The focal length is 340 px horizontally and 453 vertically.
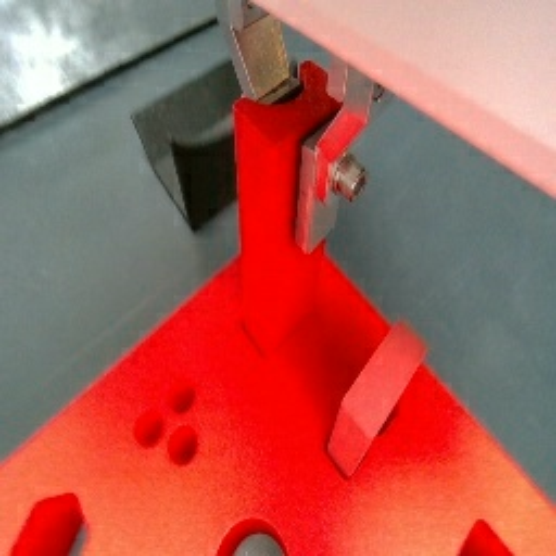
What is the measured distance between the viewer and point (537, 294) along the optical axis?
0.872ft

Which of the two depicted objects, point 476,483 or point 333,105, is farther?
point 476,483

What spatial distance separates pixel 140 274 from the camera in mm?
284

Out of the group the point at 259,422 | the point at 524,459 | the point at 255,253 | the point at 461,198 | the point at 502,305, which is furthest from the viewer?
the point at 461,198

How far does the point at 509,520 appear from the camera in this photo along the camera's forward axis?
15.5 cm

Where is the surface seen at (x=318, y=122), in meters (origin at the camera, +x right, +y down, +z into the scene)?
(0.017, -0.044, 0.126)

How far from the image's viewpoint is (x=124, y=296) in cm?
27.5

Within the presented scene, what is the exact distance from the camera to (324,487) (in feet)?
0.539

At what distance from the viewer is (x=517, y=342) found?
0.249m

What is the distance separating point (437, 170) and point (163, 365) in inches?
11.24

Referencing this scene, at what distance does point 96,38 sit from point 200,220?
0.243m

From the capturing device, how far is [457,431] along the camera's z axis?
173mm

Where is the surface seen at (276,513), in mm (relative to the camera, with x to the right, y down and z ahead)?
(3, 83, 160)

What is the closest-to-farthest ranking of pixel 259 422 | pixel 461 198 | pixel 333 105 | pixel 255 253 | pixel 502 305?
1. pixel 333 105
2. pixel 255 253
3. pixel 259 422
4. pixel 502 305
5. pixel 461 198

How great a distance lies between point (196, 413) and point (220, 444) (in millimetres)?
18

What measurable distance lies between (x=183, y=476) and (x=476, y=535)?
0.144m

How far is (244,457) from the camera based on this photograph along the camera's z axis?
17.3 cm

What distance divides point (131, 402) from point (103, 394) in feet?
0.057

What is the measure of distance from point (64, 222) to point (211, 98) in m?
0.169

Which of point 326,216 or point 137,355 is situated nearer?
point 326,216

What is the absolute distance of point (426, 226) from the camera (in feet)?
0.979

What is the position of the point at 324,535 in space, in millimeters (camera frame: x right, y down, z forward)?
(24, 88, 155)
